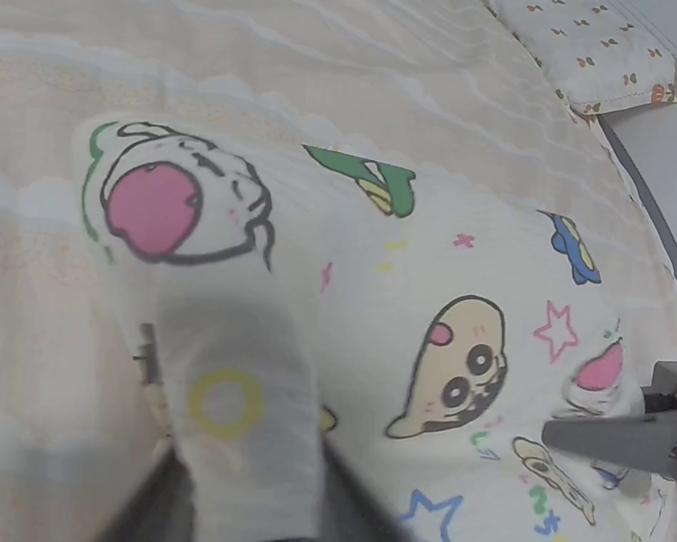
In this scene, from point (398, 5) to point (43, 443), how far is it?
0.52 meters

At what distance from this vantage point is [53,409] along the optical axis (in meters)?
0.08

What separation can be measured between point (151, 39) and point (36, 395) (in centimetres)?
16.9

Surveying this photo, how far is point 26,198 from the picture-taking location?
9.2 cm

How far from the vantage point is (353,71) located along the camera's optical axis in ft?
0.75

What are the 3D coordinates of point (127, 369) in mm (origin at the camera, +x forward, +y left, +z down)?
(95, 60, 30)

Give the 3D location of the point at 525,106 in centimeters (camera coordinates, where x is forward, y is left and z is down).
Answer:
(46.1, -26.1, -21.2)

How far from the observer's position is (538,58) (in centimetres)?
72.2

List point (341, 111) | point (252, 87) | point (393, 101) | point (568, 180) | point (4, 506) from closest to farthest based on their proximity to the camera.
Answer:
point (4, 506) < point (252, 87) < point (341, 111) < point (393, 101) < point (568, 180)

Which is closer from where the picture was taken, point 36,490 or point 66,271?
point 36,490

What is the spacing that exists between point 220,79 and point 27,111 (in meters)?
0.09

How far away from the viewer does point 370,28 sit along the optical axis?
0.29 m

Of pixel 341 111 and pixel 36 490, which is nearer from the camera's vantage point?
pixel 36 490

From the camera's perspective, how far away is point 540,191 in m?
0.34

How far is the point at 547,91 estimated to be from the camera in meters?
0.64

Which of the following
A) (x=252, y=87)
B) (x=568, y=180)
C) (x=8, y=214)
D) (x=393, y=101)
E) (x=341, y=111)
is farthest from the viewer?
(x=568, y=180)

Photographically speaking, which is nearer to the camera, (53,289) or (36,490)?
(36,490)

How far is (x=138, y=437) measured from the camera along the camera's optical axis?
0.296ft

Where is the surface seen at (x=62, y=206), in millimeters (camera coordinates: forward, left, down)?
(99, 90, -20)

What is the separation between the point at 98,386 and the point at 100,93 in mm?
116

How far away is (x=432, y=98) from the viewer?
0.28 meters

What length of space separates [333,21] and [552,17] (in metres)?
0.83

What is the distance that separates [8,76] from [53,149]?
0.05m
